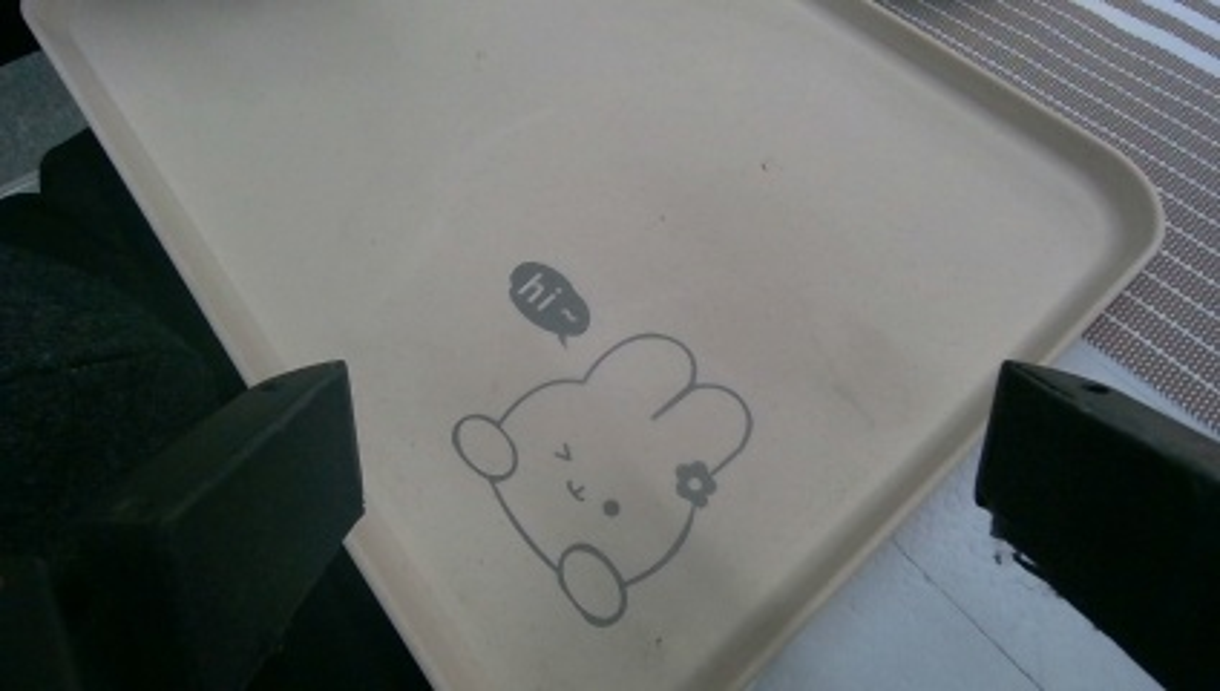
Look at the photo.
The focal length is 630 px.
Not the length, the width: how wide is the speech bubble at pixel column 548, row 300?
0.018 m
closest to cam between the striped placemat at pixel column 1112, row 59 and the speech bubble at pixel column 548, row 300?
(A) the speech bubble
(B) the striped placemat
A
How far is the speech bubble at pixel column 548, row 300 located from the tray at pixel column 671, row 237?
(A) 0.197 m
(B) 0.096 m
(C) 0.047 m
C
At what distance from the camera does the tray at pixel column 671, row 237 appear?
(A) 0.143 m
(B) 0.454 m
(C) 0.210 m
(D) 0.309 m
C
